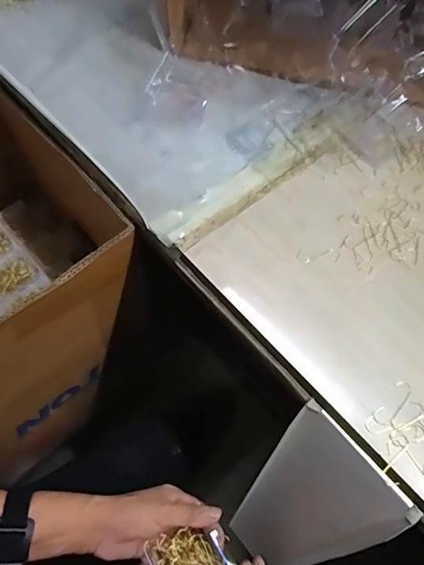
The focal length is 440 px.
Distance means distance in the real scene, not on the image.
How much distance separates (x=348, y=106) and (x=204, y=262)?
0.904 feet

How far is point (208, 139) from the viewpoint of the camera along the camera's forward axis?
0.50 metres

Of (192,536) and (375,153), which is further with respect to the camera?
(375,153)

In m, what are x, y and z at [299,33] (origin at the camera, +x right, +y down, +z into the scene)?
(0.100, -0.285, 0.521)

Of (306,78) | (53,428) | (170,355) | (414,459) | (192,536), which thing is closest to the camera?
(414,459)

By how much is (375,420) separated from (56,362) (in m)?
0.37

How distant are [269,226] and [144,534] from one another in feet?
1.06

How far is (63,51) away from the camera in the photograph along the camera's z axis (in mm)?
557

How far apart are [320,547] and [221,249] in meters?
0.29

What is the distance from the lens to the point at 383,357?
392 mm

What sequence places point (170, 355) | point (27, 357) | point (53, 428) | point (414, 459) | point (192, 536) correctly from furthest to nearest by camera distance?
point (170, 355) > point (53, 428) > point (27, 357) > point (192, 536) > point (414, 459)

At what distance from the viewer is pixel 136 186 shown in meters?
0.47

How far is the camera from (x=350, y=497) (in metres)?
0.37

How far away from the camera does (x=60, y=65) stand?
0.55m

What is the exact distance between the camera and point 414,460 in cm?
35.0

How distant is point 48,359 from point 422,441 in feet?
1.31

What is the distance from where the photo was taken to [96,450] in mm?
1047

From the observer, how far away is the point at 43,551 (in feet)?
1.28

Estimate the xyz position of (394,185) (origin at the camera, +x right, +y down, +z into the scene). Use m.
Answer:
(0.196, -0.105, 0.488)

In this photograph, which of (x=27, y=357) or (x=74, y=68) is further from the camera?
(x=74, y=68)

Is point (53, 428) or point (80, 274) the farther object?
point (53, 428)

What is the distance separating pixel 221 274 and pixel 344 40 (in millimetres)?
309

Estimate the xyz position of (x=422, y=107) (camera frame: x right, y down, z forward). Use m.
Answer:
(0.239, -0.199, 0.517)
